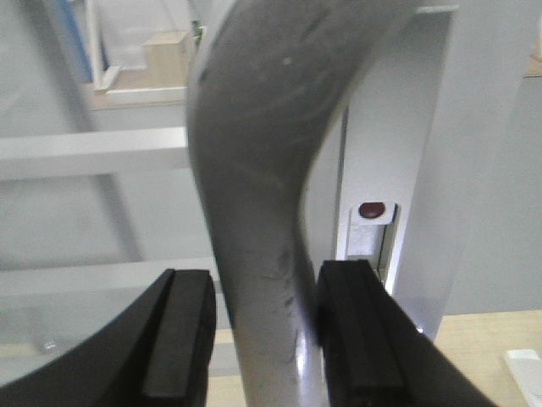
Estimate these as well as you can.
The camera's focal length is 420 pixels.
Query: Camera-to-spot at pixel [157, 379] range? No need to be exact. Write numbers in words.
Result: Eight centimetres
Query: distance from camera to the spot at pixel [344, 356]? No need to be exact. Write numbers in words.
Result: Eight centimetres
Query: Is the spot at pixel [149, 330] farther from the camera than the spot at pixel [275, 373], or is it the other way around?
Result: The spot at pixel [275, 373]
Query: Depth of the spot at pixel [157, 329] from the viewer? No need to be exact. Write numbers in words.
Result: Nine centimetres
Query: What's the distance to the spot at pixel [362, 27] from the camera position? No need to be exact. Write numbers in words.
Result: Six centimetres
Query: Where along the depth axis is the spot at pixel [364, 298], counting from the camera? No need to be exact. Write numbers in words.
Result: Ten centimetres
